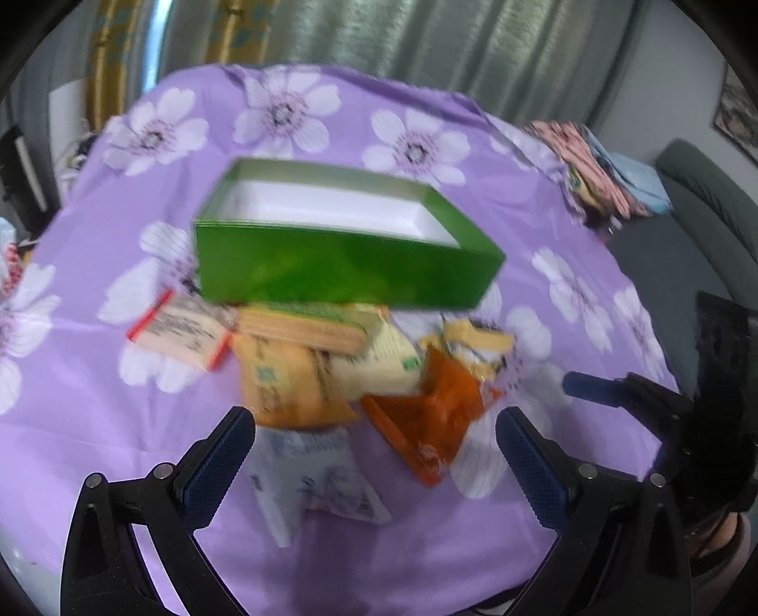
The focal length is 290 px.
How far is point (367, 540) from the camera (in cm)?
15.0
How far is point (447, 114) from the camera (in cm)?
51.9
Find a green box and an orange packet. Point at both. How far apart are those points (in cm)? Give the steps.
Green box: pixel (280, 231), depth: about 18.7 cm
Orange packet: pixel (427, 426), depth: about 18.0 cm
Difference across the image: about 16.4 cm
Depth difference = 18.7 - 18.0 = 0.7 cm
Total distance = sqrt(difference across the image^2 + depth difference^2) = sqrt(16.4^2 + 0.7^2) = 16.4 cm
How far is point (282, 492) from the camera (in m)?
0.128
